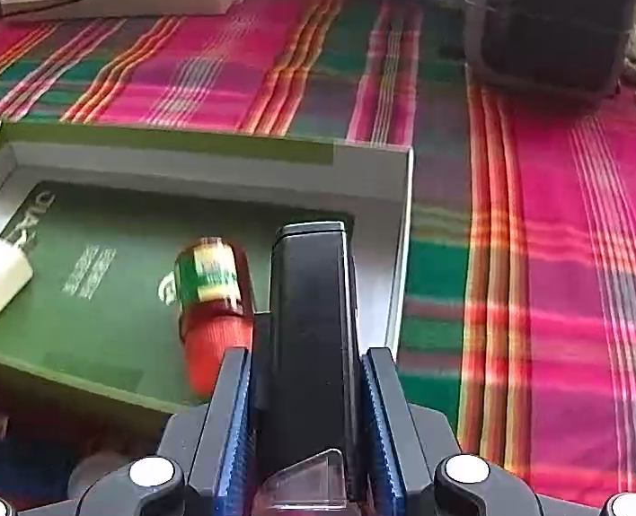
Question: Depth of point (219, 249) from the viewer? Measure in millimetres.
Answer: I'd say 219 millimetres.

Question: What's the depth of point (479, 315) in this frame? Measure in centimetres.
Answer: Approximately 23.8 centimetres.

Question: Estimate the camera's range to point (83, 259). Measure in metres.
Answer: 0.255 metres from the camera.

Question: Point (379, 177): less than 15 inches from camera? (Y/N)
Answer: Y

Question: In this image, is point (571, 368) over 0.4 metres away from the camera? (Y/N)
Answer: N

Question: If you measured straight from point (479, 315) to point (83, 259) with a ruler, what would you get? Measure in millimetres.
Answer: Around 188 millimetres.

